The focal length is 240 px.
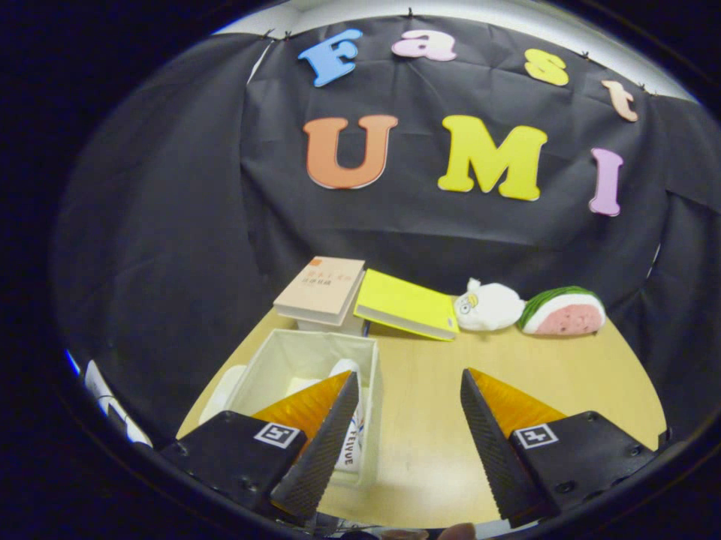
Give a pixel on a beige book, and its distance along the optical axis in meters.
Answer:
(321, 288), 0.579 meters

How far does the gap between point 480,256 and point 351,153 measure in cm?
60.2

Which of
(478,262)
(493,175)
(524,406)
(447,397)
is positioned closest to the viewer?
(524,406)

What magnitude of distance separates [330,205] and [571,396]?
0.95 m

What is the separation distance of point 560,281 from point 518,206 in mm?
386

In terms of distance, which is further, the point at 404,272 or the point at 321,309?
the point at 404,272

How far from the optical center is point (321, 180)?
2.611 feet

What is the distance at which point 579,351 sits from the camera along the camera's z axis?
1.300 ft

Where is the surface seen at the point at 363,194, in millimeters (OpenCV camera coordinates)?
(0, -290, 781)

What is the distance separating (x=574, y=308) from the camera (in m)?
0.43

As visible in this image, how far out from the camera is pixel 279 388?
383 millimetres

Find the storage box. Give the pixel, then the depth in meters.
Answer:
[286,355], 0.414 meters

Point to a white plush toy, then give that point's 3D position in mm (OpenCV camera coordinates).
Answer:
(490, 306), at (314, 103, 523)

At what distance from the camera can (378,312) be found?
523mm

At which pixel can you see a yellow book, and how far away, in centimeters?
[406, 304], 56.4 centimeters

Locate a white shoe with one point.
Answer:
[351,439]

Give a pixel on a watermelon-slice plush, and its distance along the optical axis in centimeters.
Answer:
(565, 311), 44.3 centimeters

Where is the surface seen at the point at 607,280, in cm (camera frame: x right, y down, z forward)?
(99.8, 4.5, 60.0)

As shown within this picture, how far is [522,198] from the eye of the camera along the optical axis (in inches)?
24.71

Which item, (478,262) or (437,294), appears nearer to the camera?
(437,294)

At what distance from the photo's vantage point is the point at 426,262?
0.81 meters

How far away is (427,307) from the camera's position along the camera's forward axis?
0.58m

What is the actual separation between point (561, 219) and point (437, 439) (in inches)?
33.23
